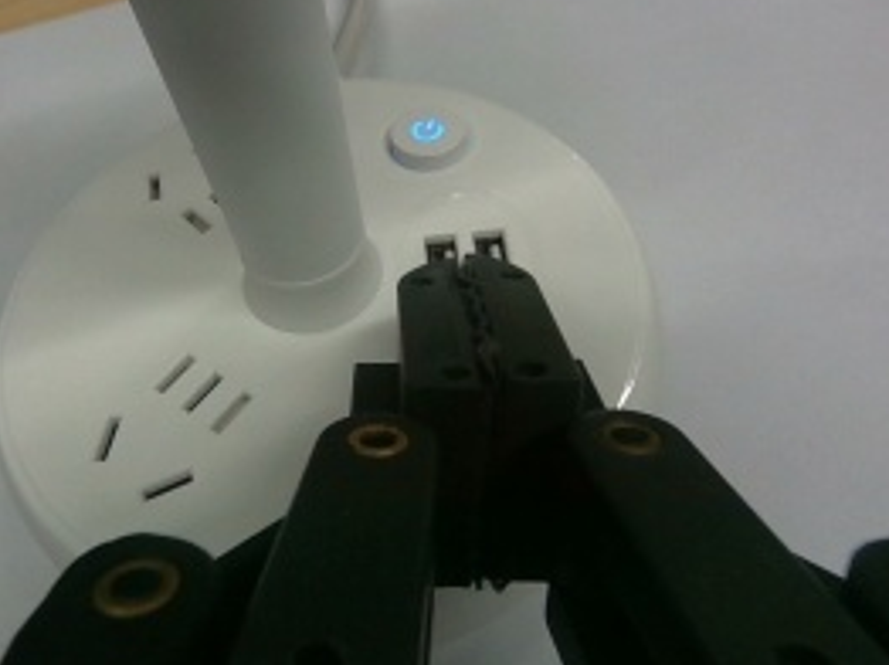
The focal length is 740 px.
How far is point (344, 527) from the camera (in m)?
0.061
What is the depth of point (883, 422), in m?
0.136
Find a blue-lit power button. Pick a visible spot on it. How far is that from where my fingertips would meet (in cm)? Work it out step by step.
Where the fingertips would meet: pixel (453, 347), depth ≈ 11.4 cm
Blue-lit power button: pixel (429, 137), depth ≈ 14.7 cm
Ahead = object depth - fingertip depth = 14.7 - 11.4 = 3.3 cm
Right of the fingertips ≈ -0.2 cm
Down from the fingertips ≈ -4.0 cm
Distance = √(ahead² + right² + down²) = √(3.3² + (-0.2)² + (-4.0)²) = 5.2 cm
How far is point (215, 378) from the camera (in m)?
0.120
